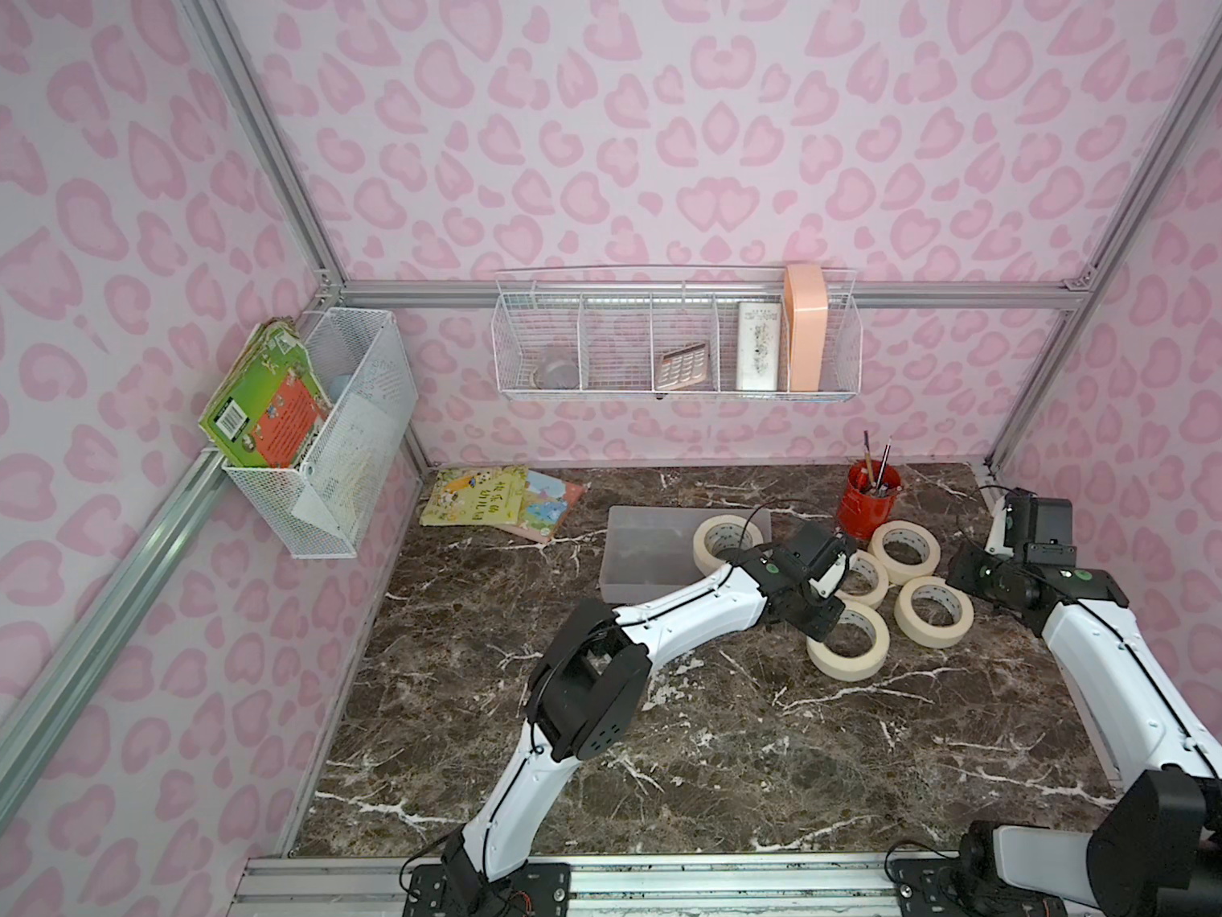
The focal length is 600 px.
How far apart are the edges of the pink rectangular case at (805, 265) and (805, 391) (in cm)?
18.1
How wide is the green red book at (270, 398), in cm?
14.0
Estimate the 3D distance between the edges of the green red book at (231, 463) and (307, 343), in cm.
18.7
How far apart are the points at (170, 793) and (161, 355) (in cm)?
49.0
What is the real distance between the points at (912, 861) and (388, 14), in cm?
122.6
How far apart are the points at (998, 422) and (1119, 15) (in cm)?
64.5
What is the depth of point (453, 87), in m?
0.778
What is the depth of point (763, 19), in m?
0.734
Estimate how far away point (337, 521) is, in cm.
76.4
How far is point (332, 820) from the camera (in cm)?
81.3
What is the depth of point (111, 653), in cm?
55.7
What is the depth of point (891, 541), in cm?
110.6
